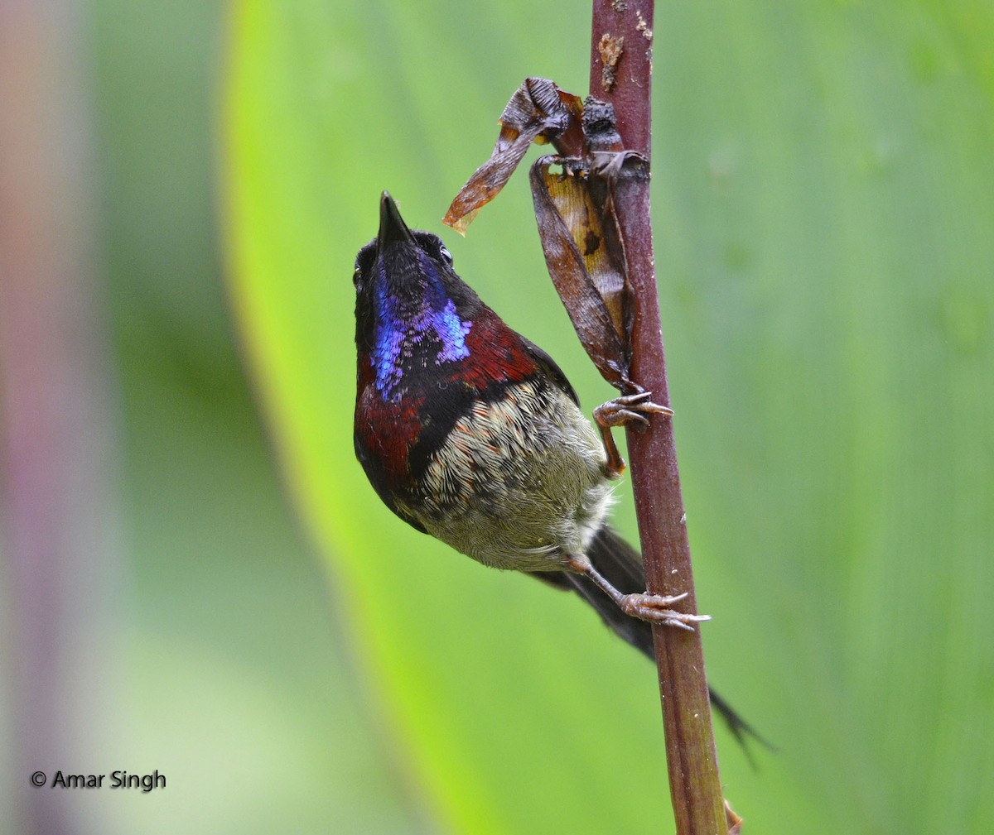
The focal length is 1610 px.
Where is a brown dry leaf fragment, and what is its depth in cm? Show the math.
Pixel: (583, 263)
Edge pixels: (550, 155), (621, 388)
Size in the image = √((621 − 550)² + (388 − 155)²) = 244 px
True size ≈ 3.9 cm
Distance from the camera = focal length × true size / size in the image = 1610 × 3.9 / 244 = 25.7 cm
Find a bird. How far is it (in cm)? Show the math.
Pixel: (492, 438)
Edge pixels: (357, 255), (739, 740)
Size in the image = √((739 − 357)² + (740 − 255)²) = 617 px
True size ≈ 12.8 cm
Distance from the camera = focal length × true size / size in the image = 1610 × 12.8 / 617 = 33.4 cm
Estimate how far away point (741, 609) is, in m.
0.340
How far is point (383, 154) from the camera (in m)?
0.377
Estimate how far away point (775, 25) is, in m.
0.339
